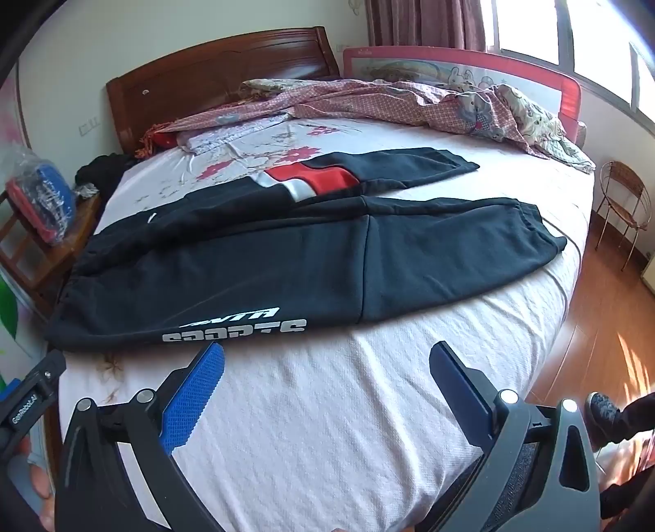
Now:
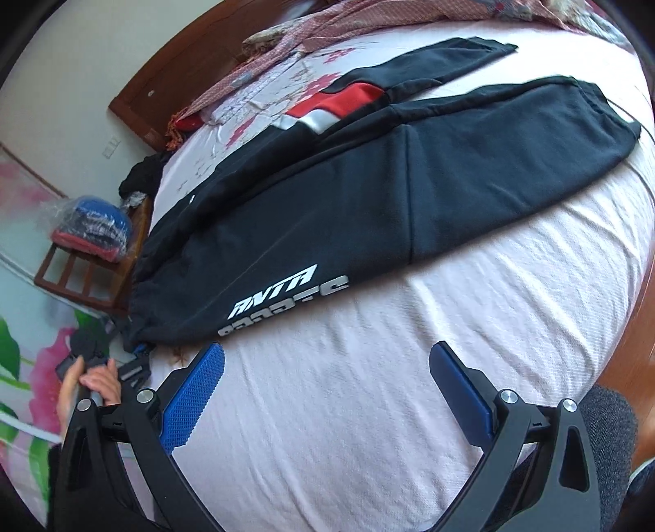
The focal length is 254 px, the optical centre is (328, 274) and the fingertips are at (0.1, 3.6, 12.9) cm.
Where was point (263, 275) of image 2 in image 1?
[223, 306]
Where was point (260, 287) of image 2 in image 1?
[219, 314]
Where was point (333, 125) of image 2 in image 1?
[309, 198]
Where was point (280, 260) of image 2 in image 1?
[242, 299]
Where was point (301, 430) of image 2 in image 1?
[245, 451]
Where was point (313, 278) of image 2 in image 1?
[275, 315]
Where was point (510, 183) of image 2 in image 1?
[443, 277]
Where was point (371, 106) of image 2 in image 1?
[345, 191]
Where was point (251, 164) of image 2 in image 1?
[227, 207]
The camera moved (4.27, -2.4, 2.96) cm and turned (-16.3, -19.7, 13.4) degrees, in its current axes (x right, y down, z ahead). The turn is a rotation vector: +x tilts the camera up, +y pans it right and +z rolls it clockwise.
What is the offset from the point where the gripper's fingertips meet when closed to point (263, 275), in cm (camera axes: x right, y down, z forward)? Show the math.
In image 1: (223, 306)
Lens distortion: too large to triangulate
Estimated depth ≈ 22.5 cm
Right of the camera = (x - centre x) * depth / focal length = (263 - 328) * 22.5 / 254 = -5.8 cm
Down from the camera = (y - centre y) * depth / focal length = (275 - 274) * 22.5 / 254 = 0.1 cm
From the fingertips = (right, down, depth) - fingertips = (-5.8, 0.1, 22.5) - (0.1, 3.6, 12.9) = (-5.9, -3.5, 9.6) cm
Between the fingers? no
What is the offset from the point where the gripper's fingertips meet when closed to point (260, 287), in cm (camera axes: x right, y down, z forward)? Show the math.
In image 1: (219, 314)
Lens distortion: too large to triangulate
Estimated depth ≈ 21.9 cm
Right of the camera = (x - centre x) * depth / focal length = (260 - 328) * 21.9 / 254 = -5.9 cm
Down from the camera = (y - centre y) * depth / focal length = (287 - 274) * 21.9 / 254 = 1.1 cm
From the fingertips = (right, down, depth) - fingertips = (-5.9, 1.1, 21.9) - (0.1, 3.6, 12.9) = (-6.0, -2.5, 9.0) cm
Between the fingers? no
